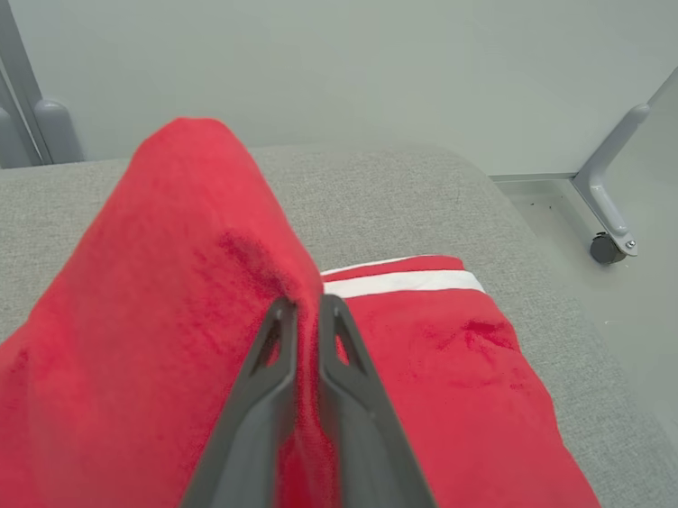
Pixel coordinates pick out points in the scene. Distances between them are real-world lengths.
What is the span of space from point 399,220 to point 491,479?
209mm

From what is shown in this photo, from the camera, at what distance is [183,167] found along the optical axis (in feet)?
0.389

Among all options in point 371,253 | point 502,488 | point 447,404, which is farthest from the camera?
point 371,253

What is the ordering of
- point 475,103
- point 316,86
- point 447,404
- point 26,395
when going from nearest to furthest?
point 26,395 < point 447,404 < point 316,86 < point 475,103

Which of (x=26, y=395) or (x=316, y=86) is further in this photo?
(x=316, y=86)

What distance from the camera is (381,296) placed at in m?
0.268

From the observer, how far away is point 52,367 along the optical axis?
0.442ft

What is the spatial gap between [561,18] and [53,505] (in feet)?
2.619

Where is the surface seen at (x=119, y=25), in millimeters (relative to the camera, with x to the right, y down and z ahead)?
(-257, -269, 502)

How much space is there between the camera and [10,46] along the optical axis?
0.477 metres

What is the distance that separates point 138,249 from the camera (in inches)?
4.57

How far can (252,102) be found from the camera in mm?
641

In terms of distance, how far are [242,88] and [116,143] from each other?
0.203 meters

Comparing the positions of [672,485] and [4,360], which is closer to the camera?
[4,360]

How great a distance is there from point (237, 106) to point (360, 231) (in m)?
0.385

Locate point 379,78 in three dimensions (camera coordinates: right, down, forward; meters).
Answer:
(0.057, -0.257, 0.675)

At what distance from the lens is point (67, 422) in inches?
5.06

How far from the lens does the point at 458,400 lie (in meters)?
0.243

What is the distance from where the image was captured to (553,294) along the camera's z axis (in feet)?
1.137

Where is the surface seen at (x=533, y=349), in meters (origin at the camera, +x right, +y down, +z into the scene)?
(0.129, 0.064, 0.310)

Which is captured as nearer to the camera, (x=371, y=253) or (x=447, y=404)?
(x=447, y=404)

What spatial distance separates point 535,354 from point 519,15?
1.788ft

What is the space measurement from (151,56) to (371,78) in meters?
0.310
